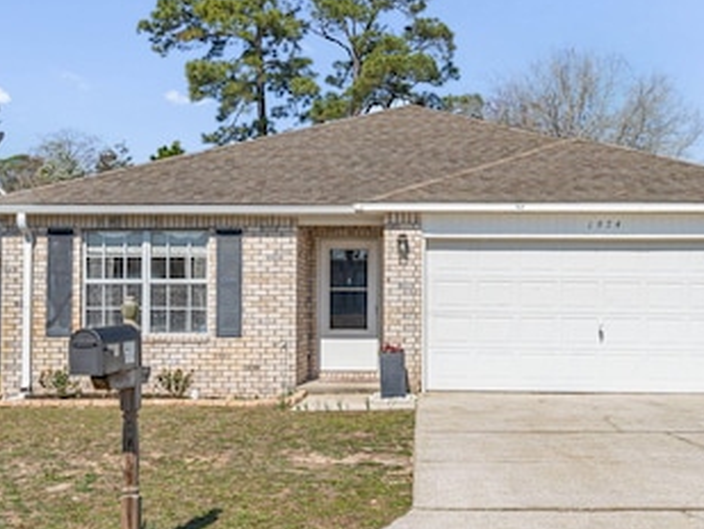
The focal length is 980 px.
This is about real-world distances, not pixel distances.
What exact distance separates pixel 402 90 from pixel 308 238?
2241 cm

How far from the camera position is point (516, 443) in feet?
30.1

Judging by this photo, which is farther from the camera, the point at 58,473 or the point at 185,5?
the point at 185,5

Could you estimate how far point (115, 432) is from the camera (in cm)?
1044

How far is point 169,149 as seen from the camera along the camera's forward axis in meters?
21.9

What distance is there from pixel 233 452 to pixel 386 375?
373 cm

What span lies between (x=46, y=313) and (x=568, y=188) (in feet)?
24.5

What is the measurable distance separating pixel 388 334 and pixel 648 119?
2750cm

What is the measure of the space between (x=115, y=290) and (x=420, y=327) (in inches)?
170

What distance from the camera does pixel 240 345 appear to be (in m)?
13.7

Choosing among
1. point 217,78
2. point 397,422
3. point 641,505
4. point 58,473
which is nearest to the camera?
point 641,505

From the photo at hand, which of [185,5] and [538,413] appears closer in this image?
[538,413]

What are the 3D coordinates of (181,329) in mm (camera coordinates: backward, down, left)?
(-13905, 913, 2381)

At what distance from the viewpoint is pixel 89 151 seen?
159 ft

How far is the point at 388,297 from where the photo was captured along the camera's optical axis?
13.2m

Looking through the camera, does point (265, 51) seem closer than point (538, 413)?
No

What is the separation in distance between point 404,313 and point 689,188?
425 cm

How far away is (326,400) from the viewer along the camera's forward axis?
41.0ft

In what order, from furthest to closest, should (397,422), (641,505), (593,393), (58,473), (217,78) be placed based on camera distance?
(217,78) → (593,393) → (397,422) → (58,473) → (641,505)

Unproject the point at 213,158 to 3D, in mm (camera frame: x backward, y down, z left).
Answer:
(-15739, -1671, 2182)

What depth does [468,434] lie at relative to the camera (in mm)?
9709

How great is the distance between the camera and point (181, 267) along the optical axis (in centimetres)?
1393

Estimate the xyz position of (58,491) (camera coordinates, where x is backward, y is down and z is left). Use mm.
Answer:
(-7443, 1696, 2189)
